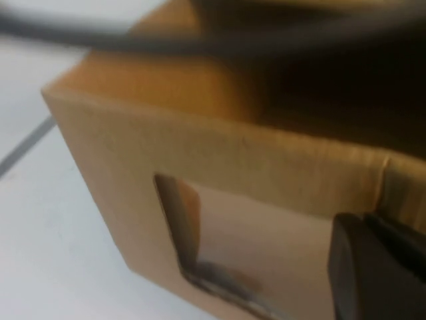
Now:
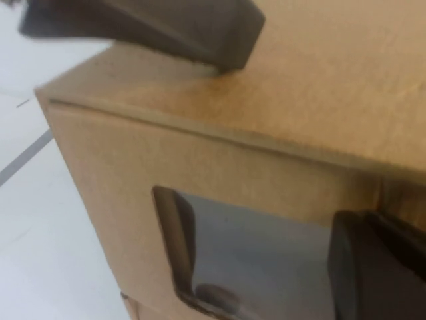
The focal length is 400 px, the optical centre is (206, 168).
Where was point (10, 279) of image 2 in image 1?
[83, 193]
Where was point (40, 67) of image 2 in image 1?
[91, 13]
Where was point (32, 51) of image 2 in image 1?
out of view
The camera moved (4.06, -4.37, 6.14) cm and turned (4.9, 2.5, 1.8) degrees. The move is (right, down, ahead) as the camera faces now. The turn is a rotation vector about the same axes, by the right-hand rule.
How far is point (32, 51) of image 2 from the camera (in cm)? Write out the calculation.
Match in image 1: out of view, so can't triangulate
Estimated depth ≈ 78.9 cm
